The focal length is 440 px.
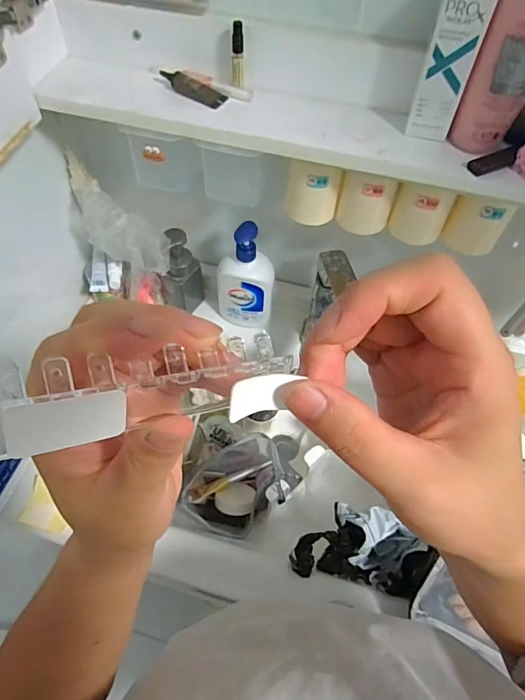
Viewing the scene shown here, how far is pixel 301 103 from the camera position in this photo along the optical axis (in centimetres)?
50.1

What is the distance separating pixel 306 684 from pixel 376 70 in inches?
21.65

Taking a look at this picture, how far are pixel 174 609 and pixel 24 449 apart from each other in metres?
0.515

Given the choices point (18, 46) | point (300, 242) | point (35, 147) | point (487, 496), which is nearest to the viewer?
point (487, 496)

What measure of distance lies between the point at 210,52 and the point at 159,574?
612mm

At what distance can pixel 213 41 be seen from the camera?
1.604 ft

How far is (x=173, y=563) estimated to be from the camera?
0.540m

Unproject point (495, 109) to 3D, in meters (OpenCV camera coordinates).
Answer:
(0.217, -0.222, 0.425)

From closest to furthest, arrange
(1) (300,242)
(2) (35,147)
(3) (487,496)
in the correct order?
(3) (487,496), (2) (35,147), (1) (300,242)

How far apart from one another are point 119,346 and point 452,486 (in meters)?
0.113

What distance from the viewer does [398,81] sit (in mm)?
475

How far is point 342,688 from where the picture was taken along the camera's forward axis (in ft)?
0.803

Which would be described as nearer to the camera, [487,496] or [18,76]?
[487,496]

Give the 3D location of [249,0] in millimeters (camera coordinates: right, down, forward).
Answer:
(-14, -348, 455)

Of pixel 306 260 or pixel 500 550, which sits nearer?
pixel 500 550

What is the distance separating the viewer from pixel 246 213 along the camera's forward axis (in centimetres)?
71.1

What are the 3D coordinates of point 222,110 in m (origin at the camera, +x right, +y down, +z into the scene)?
(-0.044, -0.258, 0.486)

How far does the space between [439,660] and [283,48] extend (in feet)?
1.841

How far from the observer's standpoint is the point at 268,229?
0.723m

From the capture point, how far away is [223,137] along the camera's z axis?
473 mm

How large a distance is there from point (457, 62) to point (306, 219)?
22.0 cm

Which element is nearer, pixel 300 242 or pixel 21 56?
pixel 21 56

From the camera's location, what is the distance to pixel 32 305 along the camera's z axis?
636 mm
